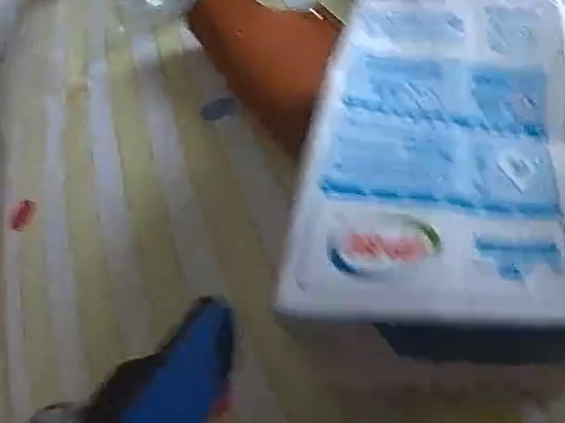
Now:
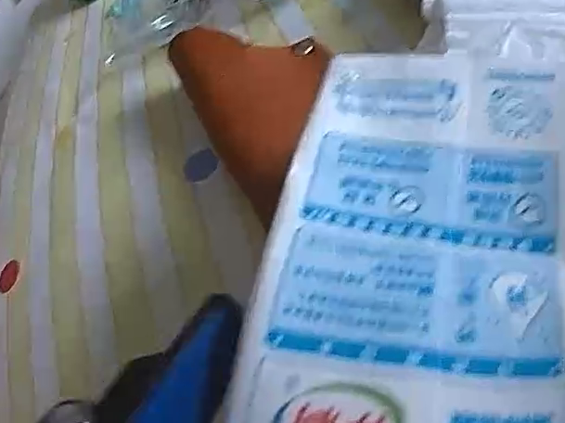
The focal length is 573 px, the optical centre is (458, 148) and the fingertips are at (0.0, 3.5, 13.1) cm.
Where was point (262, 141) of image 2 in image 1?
[283, 77]
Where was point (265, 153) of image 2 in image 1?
[287, 87]
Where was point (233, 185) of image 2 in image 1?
[252, 120]
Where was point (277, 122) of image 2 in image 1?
[296, 62]
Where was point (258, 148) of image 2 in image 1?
[280, 82]
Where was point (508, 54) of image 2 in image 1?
[497, 3]
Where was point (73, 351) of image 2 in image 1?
[93, 274]
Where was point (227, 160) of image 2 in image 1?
[246, 99]
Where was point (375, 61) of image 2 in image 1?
out of view
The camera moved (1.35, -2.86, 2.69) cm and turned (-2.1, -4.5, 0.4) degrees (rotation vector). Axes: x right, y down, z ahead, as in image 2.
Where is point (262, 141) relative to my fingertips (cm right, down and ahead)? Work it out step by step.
Same point in image 1: (283, 77)
Lens distortion: small
Corrected for the turn = (283, 77) rotated by (2.1, 4.5, -0.4) degrees = (330, 58)
Shift in y = 58 - 141 = -83 px
Pixels from centre = 58 - 148 = -90 px
Depth = (focal length · move down - pixels from centre · move ahead) / shift = (573 · (-2.86) - (-90) · 2.69) / (-83) = (-1638.78 - (-242.1)) / (-83) = -1396.68 / (-83) = 16.8 cm
Right of the camera ≈ -6.0 cm
Down from the camera ≈ -0.2 cm
Offset = (right, down, depth) - fingertips = (-6.0, -0.2, 16.8) - (0.0, 3.5, 13.1) = (-6.0, -3.7, 3.7) cm
Would closing now pinch that exact spot? no
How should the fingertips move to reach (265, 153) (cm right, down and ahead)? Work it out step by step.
Same point in image 1: (287, 87)
Lens distortion: small
Corrected for the turn = (287, 87) rotated by (2.1, 4.5, -0.4) degrees = (334, 68)
Shift in y = 68 - 153 = -85 px
Pixels from centre = 68 - 148 = -80 px
Depth = (focal length · move down - pixels from centre · move ahead) / shift = (573 · (-2.86) - (-80) · 2.69) / (-85) = (-1638.78 - (-215.2)) / (-85) = -1423.58 / (-85) = 16.7 cm
Right of the camera ≈ -5.9 cm
Down from the camera ≈ 0.1 cm
Offset = (right, down, depth) - fingertips = (-5.9, 0.1, 16.7) - (0.0, 3.5, 13.1) = (-5.9, -3.4, 3.6) cm
Would closing now pinch that exact spot? no
